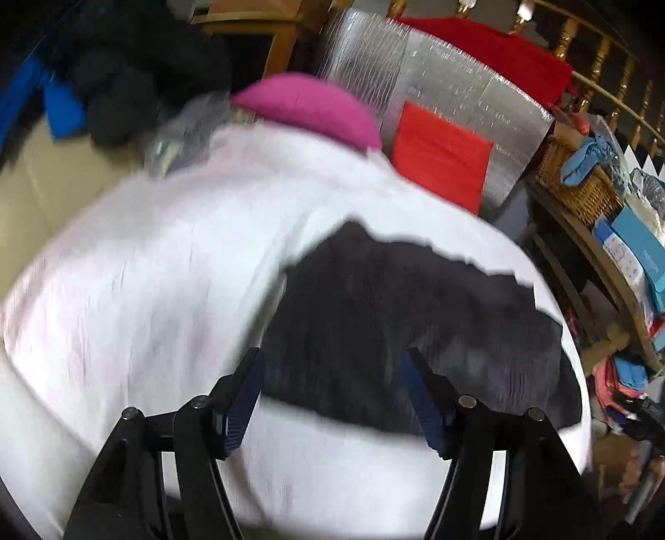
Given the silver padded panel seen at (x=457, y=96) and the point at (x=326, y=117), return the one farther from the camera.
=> silver padded panel seen at (x=457, y=96)
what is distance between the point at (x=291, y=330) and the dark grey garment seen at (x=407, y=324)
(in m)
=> 0.153
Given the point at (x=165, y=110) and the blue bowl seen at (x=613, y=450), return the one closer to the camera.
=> can't see any blue bowl
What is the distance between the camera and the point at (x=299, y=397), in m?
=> 0.244
